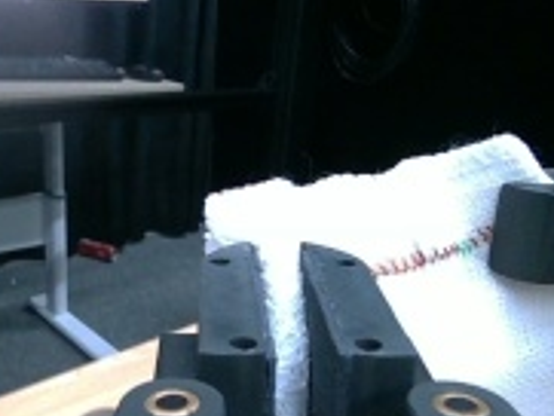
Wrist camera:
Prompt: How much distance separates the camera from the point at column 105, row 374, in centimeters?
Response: The point at column 105, row 374 sits about 56.9 centimeters away.

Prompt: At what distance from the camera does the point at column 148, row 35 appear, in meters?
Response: Maybe 2.266 meters.

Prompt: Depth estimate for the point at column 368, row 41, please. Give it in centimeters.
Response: The camera is 153.2 centimeters from the point at column 368, row 41.

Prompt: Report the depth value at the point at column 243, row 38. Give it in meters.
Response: It's 1.637 meters away.

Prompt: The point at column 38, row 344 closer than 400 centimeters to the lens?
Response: yes

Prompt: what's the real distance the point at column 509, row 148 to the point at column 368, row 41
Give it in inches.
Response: It comes to 55.6 inches.

